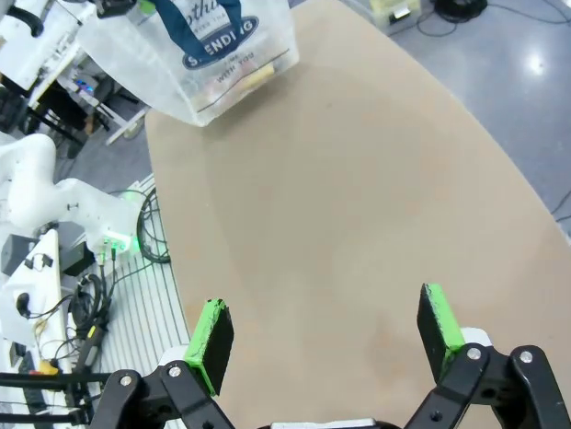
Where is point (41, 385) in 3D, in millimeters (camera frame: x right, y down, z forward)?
(-460, 315, 445)

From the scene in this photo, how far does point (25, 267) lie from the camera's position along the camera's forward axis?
73.2 centimetres

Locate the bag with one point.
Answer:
(228, 59)

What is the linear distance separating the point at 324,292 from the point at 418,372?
17.2 centimetres

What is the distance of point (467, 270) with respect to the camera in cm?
39.4

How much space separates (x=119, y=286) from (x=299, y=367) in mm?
413

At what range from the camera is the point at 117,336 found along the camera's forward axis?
0.567 m

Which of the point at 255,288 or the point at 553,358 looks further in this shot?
the point at 255,288

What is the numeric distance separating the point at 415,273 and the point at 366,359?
13.1 centimetres

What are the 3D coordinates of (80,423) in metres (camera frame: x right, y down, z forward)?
(-0.423, 0.423, 0.491)

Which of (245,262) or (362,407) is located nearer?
(362,407)

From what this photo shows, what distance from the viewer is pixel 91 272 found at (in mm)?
664

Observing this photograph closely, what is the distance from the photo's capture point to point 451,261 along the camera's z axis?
40.8cm

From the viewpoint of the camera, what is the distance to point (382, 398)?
366 millimetres

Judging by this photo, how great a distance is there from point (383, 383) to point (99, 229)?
2.009 feet

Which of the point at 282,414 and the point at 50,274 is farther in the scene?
the point at 50,274

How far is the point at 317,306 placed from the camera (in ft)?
1.490

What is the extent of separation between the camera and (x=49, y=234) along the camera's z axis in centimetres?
73.9
